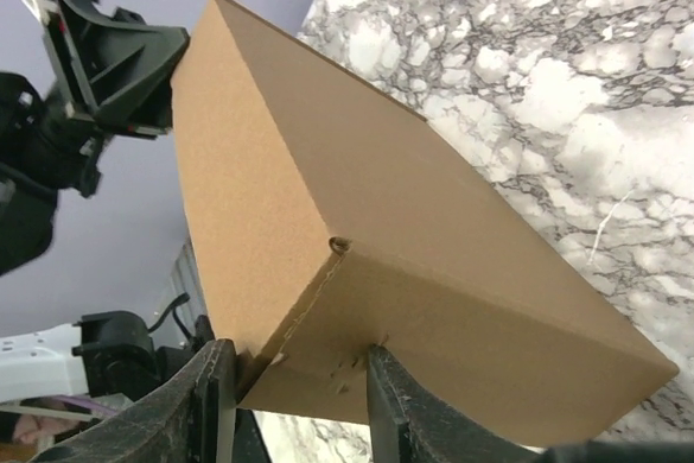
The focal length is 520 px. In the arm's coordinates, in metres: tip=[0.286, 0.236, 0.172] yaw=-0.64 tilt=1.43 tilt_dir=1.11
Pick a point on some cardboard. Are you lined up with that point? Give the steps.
Cardboard: at (363, 246)
Going straight down, the gripper lands at: (305, 353)
Error right in the picture: about 0.039 m
Error up in the picture: about 0.013 m
Picture right, in the arm's axes = (cos(yaw), sin(yaw)) = (cos(-0.64), sin(-0.64)) = (0.802, -0.597)
Picture up, in the arm's axes = (-sin(yaw), cos(yaw)) = (0.597, 0.802)
Move = error right * picture right + error up * picture up = 0.039 * (0.802, -0.597) + 0.013 * (0.597, 0.802) = (0.039, -0.013) m
New position = tip + move = (0.286, 0.236) + (0.039, -0.013) = (0.325, 0.223) m
Distance to move = sqrt(0.039^2 + (-0.013)^2) = 0.041 m
Lined up (within 0.02 m)? 0.041 >= 0.02, so no
